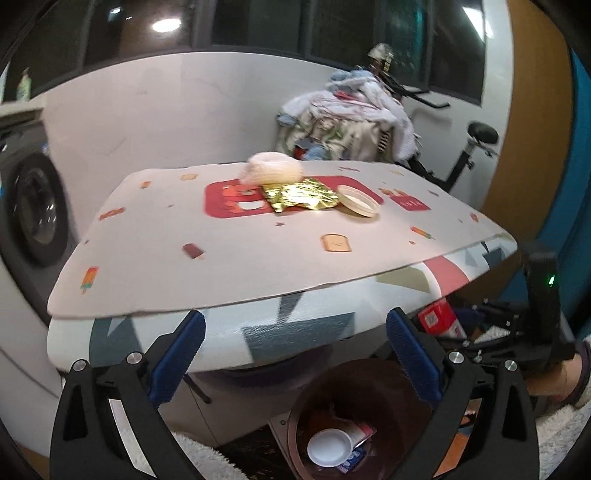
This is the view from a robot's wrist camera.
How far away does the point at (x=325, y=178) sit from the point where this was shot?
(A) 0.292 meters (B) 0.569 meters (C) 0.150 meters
(B) 0.569 meters

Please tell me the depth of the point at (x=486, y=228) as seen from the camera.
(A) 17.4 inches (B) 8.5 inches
(A) 17.4 inches

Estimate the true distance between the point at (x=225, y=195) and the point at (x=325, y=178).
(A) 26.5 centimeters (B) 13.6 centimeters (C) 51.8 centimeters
(A) 26.5 centimeters

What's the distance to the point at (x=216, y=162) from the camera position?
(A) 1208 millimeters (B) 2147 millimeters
(A) 1208 millimeters

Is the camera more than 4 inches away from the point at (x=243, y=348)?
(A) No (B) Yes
(B) Yes

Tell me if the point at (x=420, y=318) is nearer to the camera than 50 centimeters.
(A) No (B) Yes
(B) Yes

